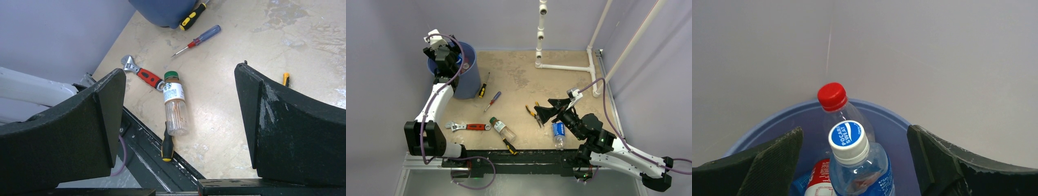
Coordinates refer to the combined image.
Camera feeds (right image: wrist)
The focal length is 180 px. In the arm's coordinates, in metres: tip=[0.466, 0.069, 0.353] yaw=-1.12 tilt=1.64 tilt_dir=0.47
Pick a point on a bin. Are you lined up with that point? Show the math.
Bin: at (888, 113)
Where the gripper would land, going straight down: (858, 128)
Offset right in the image ≈ 0.050 m
Offset up in the image ≈ 0.077 m
Image right, in the arm's axes = (cos(yaw), sin(yaw)) = (cos(-1.12), sin(-1.12)) = (0.436, -0.900)
Image up, in the arm's axes = (-sin(yaw), cos(yaw)) = (0.900, 0.436)
Move = offset right × image right + offset up × image up = 0.050 × (0.436, -0.900) + 0.077 × (0.900, 0.436) = (0.091, -0.011) m
New position = tip + move = (0.466, 0.069) + (0.091, -0.011) = (0.557, 0.058) m
Length of the move = √(0.091² + (-0.011)²) = 0.092 m
Lined up (within 0.02 m)? 0.092 ≥ 0.02, so no
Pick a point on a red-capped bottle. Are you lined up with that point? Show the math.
Red-capped bottle: at (831, 97)
Where the gripper would land, going straight down: (858, 128)
Offset right in the image ≈ -0.028 m
Offset up in the image ≈ 0.046 m
Image right, in the arm's axes = (cos(yaw), sin(yaw)) = (cos(-1.12), sin(-1.12)) = (0.436, -0.900)
Image up, in the arm's axes = (-sin(yaw), cos(yaw)) = (0.900, 0.436)
Move = offset right × image right + offset up × image up = -0.028 × (0.436, -0.900) + 0.046 × (0.900, 0.436) = (0.029, 0.045) m
New position = tip + move = (0.466, 0.069) + (0.029, 0.045) = (0.495, 0.114) m
Length of the move = √(0.029² + 0.045²) = 0.054 m
Lined up (within 0.02 m)? 0.054 ≥ 0.02, so no
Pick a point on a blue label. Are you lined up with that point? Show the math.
Blue label: at (882, 184)
Where the gripper would land, going straight down: (858, 128)
Offset right in the image ≈ 0.034 m
Offset up in the image ≈ -0.026 m
Image right, in the arm's axes = (cos(yaw), sin(yaw)) = (cos(-1.12), sin(-1.12)) = (0.436, -0.900)
Image up, in the arm's axes = (-sin(yaw), cos(yaw)) = (0.900, 0.436)
Move = offset right × image right + offset up × image up = 0.034 × (0.436, -0.900) + (-0.026) × (0.900, 0.436) = (-0.009, -0.042) m
New position = tip + move = (0.466, 0.069) + (-0.009, -0.042) = (0.457, 0.027) m
Length of the move = √((-0.009)² + (-0.042)²) = 0.043 m
Lined up (within 0.02 m)? 0.043 ≥ 0.02, so no
